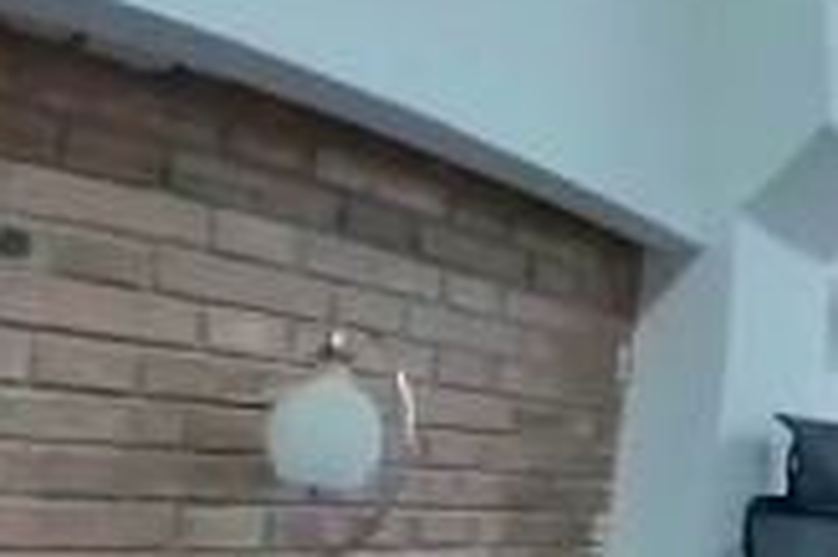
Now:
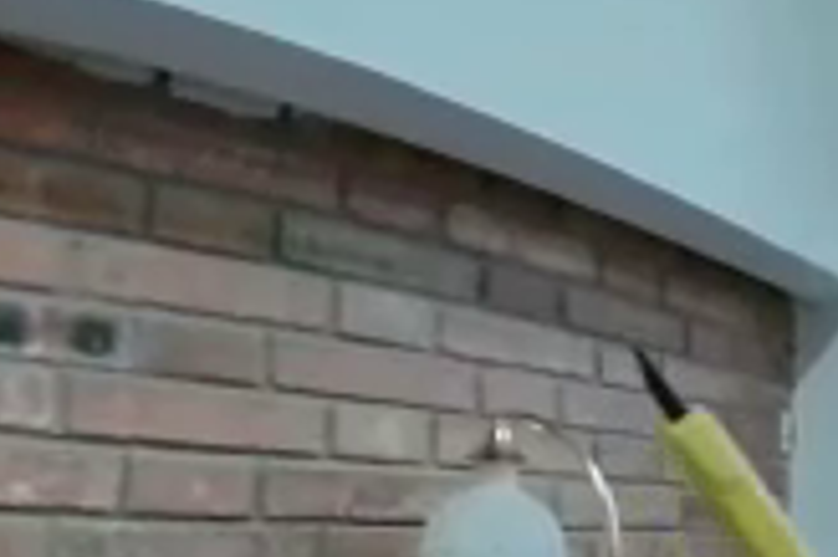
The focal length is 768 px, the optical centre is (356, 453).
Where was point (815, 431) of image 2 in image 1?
[650, 363]
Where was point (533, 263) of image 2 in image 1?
[390, 201]
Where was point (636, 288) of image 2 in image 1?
[484, 228]
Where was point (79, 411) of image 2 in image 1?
[0, 302]
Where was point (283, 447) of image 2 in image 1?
[163, 339]
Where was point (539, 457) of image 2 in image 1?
[366, 359]
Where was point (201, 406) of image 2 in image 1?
[97, 303]
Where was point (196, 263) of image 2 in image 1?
[99, 188]
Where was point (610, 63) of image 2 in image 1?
[462, 38]
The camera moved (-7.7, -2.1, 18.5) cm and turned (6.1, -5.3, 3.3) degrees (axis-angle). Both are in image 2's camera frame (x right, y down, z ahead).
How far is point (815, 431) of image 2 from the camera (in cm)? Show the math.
Match in image 1: (650, 363)
Lens distortion: too large to triangulate
Depth ≈ 110.6 cm
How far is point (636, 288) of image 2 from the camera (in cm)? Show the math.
Match in image 1: (484, 228)
Lens distortion: too large to triangulate
Depth ≈ 94.6 cm
